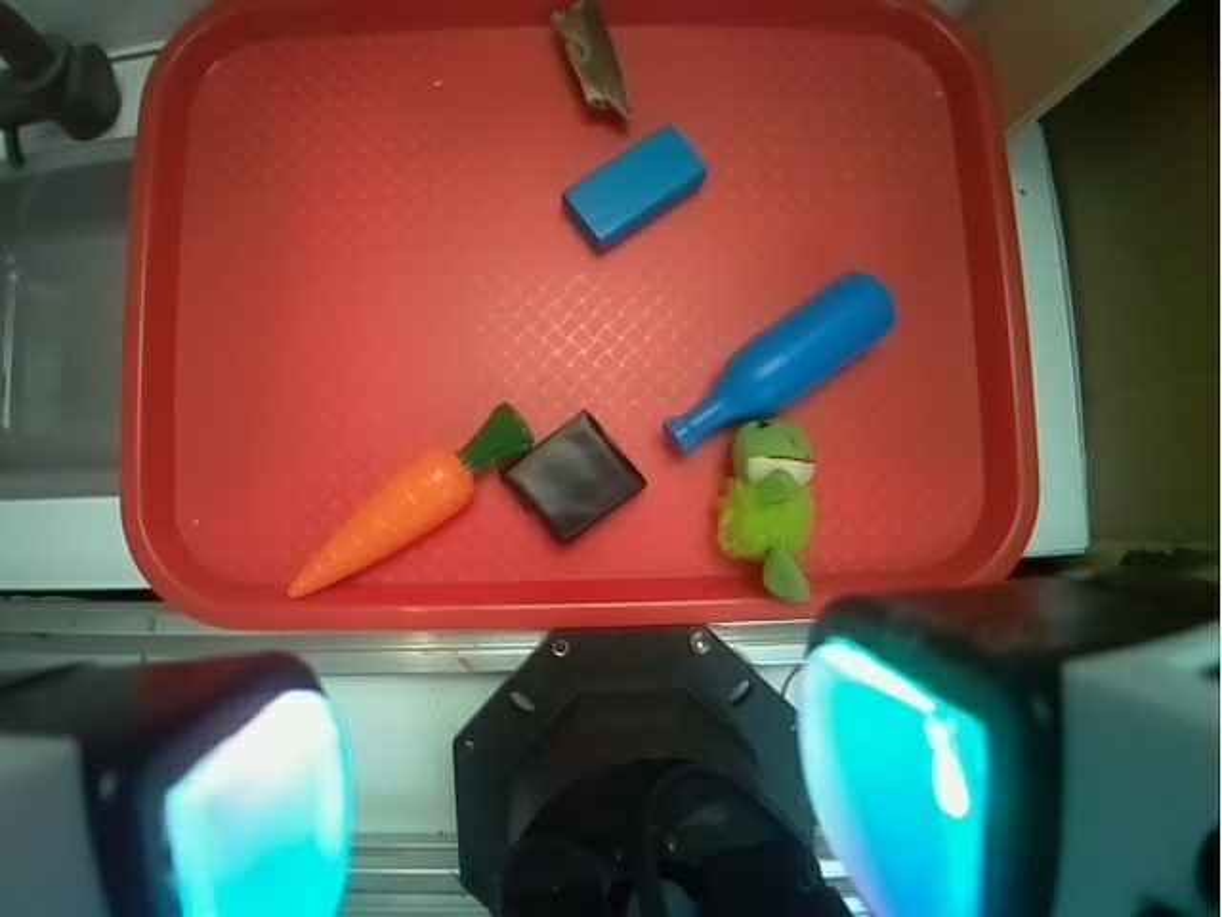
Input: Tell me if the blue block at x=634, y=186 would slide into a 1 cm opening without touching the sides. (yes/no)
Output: No.
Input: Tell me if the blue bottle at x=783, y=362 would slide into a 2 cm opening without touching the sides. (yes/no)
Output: No.
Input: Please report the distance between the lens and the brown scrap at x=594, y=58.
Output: Estimated at 28 cm.
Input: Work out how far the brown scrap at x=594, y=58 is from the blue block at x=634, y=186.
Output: Around 7 cm.
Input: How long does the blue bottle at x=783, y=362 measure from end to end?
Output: I'd put the blue bottle at x=783, y=362 at 11 cm.
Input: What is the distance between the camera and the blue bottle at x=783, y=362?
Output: Looks like 26 cm.
